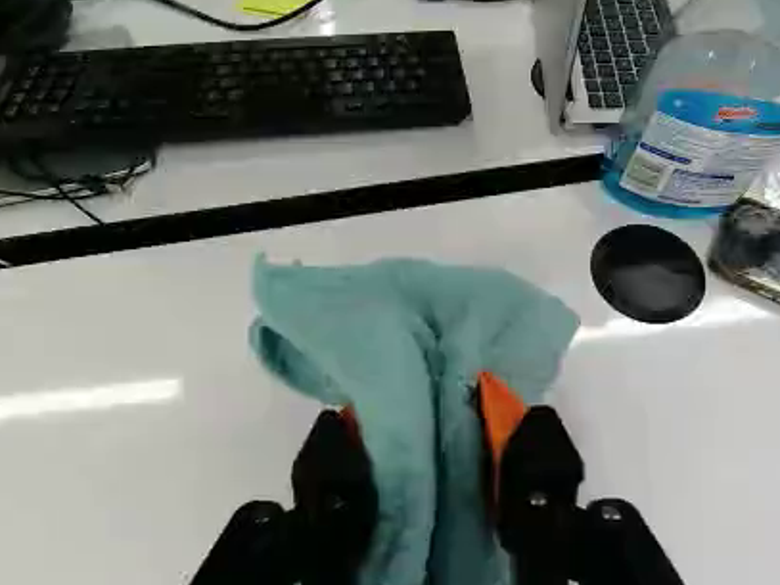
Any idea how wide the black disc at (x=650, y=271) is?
9.1 centimeters

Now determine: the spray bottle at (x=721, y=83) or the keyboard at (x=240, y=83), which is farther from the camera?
the keyboard

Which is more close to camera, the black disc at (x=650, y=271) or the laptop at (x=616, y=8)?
the black disc

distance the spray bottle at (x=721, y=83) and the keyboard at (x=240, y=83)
38.4 centimeters

